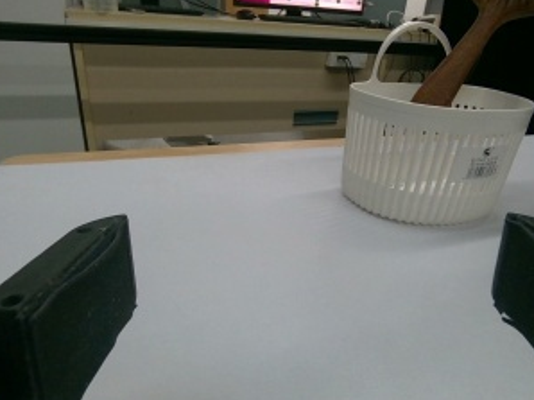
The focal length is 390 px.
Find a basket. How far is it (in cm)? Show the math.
Position in the image: (430, 155)
Endpoints: (351, 96), (509, 166)
Size in the image = √((509 − 351)² + (166 − 96)²) = 173 px
Physical size ≈ 14.3 cm
Depth = focal length × physical size / size in the image = 390 × 14.3 / 173 = 32.2 cm
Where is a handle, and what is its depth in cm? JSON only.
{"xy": [411, 26], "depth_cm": 35.4}
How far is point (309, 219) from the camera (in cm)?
33.2
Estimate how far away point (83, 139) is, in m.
1.339
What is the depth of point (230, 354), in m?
0.196
